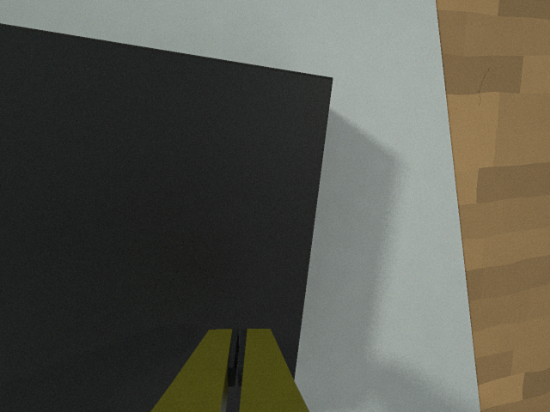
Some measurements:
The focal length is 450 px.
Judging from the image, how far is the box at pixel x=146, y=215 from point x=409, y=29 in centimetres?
12.8 cm
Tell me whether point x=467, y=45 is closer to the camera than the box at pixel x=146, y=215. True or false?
False
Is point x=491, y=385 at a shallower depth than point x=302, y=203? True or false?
False
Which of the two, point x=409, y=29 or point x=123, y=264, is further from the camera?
Point x=409, y=29
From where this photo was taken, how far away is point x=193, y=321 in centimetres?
13.9 cm
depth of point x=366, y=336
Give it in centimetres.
20.3 cm
